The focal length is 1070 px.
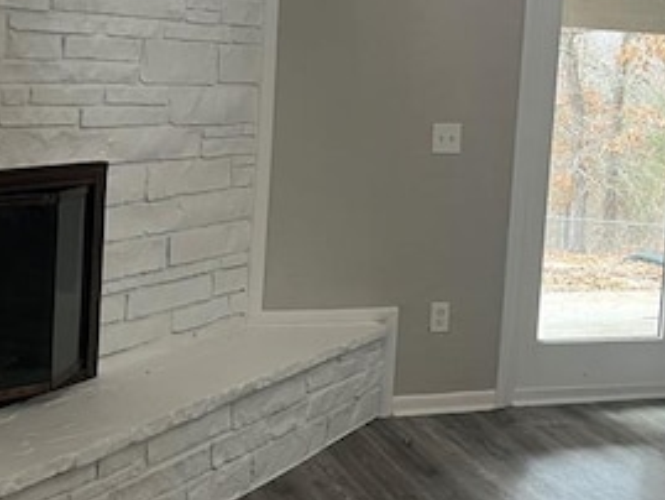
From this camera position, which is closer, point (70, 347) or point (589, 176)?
point (70, 347)

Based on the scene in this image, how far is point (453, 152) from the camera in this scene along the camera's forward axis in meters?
4.17

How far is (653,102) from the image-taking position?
4393 mm

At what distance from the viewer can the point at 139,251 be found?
11.4 ft

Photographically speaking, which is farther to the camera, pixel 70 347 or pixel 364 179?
pixel 364 179

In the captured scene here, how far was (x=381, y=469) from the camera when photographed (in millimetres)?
3749

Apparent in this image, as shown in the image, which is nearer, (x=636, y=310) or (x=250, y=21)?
(x=250, y=21)

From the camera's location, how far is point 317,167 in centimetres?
403

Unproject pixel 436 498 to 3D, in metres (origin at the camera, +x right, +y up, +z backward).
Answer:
(0.34, -0.81, -3.51)

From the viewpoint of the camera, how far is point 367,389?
13.6 ft

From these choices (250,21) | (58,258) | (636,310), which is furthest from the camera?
(636,310)

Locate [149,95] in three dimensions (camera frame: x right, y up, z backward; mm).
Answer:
(-571, 488, -3406)

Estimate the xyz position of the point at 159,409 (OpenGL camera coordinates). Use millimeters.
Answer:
(-486, -450, -3123)

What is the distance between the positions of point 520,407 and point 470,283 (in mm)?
591

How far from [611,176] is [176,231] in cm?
188

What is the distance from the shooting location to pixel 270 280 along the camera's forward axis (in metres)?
4.05

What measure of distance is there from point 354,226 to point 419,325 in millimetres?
497

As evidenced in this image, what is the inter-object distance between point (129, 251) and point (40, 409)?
600 millimetres

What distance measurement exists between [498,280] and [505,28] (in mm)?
1015

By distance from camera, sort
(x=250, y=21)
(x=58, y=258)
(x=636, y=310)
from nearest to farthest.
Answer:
(x=58, y=258)
(x=250, y=21)
(x=636, y=310)

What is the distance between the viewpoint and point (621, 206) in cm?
444

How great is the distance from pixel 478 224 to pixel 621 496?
122cm

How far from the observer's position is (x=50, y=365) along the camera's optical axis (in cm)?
317
